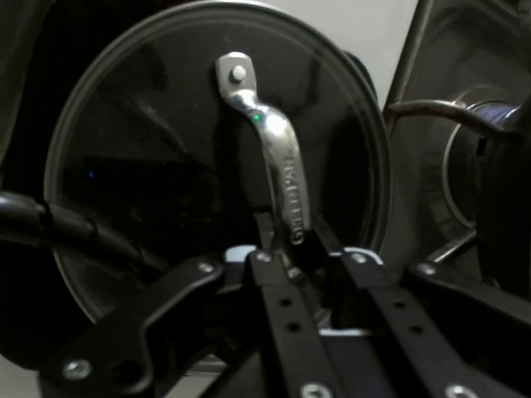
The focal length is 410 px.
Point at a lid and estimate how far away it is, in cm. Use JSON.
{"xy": [156, 166], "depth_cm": 18.2}
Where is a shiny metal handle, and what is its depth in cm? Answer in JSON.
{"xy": [269, 119], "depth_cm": 16.1}
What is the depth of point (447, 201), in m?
0.27
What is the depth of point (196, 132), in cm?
18.4
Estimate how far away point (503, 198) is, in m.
0.19
